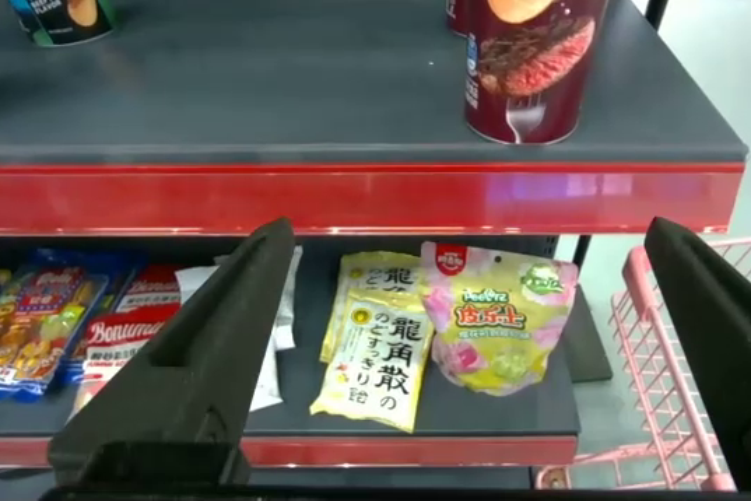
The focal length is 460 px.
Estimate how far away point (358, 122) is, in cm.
26.8
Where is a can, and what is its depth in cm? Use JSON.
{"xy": [532, 32], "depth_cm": 21.0}
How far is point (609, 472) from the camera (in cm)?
101.9
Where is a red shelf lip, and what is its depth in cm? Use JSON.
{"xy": [506, 198], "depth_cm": 25.6}
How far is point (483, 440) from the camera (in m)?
0.56
